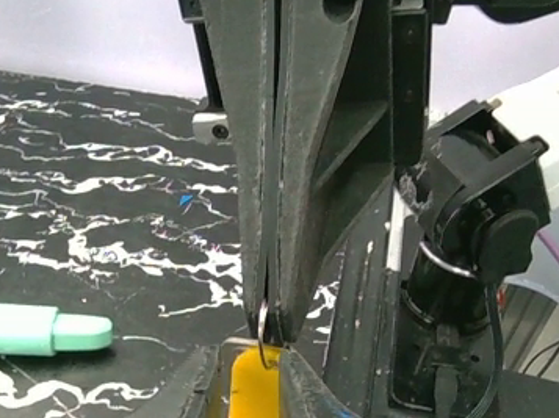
Q: What's the spacing between the jaw tips and the yellow key at (256, 412)?
A: 2 cm.
